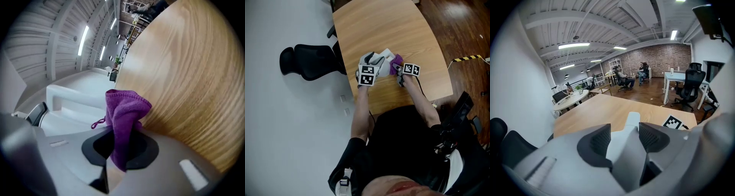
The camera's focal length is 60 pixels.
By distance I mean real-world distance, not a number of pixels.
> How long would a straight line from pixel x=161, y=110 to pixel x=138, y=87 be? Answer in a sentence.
The segment joining pixel x=161, y=110 and pixel x=138, y=87 has a length of 101mm.
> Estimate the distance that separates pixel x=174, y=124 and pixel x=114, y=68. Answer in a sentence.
The direct distance between pixel x=174, y=124 and pixel x=114, y=68 works out to 1988mm.
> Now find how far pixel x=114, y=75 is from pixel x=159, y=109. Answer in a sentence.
distance from pixel x=159, y=109 to pixel x=114, y=75 is roughly 2039mm
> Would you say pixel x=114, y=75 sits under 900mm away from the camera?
No.
